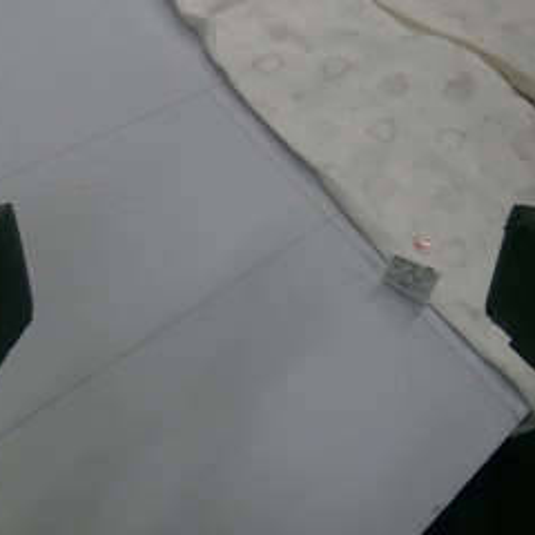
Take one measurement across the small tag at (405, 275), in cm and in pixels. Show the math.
Actual size ≈ 1.9 cm
Edge pixels: (388, 266), (433, 289)
Size in the image = √((433 − 388)² + (289 − 266)²) = 51 px
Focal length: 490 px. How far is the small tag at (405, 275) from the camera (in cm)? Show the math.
Depth = focal length × actual size / size in the image = 490 × 1.9 / 51 = 18.3 cm
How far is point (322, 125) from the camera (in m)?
0.235
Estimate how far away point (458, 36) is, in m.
0.267
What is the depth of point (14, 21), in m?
0.247
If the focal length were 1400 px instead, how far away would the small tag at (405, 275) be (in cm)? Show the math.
Depth = focal length × actual size / size in the image = 1400 × 1.9 / 51 = 52.2 cm
